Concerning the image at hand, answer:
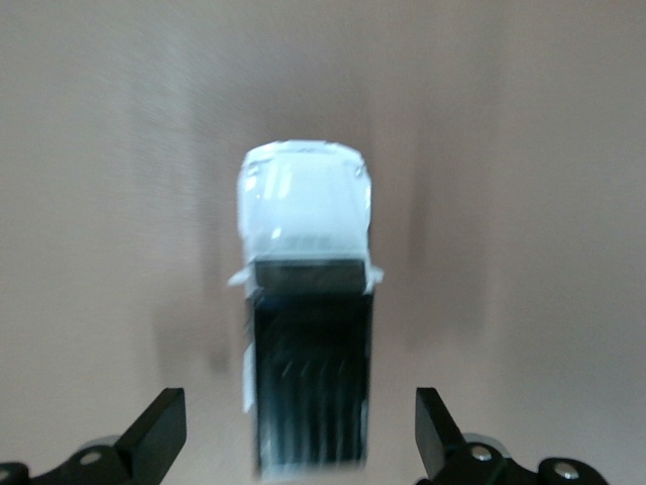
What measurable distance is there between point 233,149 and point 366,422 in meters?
0.12

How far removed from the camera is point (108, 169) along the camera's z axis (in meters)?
0.15

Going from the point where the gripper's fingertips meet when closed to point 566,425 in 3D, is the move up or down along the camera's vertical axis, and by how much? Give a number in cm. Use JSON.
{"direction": "down", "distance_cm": 3.5}

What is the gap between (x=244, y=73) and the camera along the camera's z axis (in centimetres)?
15.4

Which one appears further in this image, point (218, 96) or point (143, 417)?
point (218, 96)

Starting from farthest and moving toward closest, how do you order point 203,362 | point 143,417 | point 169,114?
1. point 203,362
2. point 169,114
3. point 143,417

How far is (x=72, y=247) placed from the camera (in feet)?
0.52

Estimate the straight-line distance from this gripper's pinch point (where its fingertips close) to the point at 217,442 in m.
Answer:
0.06

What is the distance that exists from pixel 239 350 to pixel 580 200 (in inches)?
6.86

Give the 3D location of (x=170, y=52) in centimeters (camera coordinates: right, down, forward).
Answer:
(-6.0, -7.5, 14.9)

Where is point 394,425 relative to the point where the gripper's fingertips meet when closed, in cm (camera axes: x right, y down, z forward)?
(4.5, 2.8, 3.2)

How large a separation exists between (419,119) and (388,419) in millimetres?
144

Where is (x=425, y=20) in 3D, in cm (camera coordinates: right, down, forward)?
(4.1, -9.2, 15.9)

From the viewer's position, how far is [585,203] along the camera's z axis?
0.605ft

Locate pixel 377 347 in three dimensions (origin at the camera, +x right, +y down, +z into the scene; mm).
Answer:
(24, 48, 186)

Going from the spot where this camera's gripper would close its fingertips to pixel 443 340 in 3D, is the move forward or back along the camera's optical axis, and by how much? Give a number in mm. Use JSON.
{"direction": "forward", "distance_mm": 26}

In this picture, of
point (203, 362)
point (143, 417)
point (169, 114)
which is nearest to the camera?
point (143, 417)

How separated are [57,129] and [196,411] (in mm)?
133

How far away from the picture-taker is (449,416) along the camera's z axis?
12.5 cm

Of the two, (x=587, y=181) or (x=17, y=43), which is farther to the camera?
(x=587, y=181)

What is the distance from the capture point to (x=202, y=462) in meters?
0.19

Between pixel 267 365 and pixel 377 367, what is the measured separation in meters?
0.08

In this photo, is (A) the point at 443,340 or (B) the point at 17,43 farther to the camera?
(A) the point at 443,340

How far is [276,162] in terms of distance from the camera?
0.13 m

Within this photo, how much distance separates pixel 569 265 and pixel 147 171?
0.20 meters

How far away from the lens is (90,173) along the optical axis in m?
0.15

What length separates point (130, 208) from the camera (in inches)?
6.27
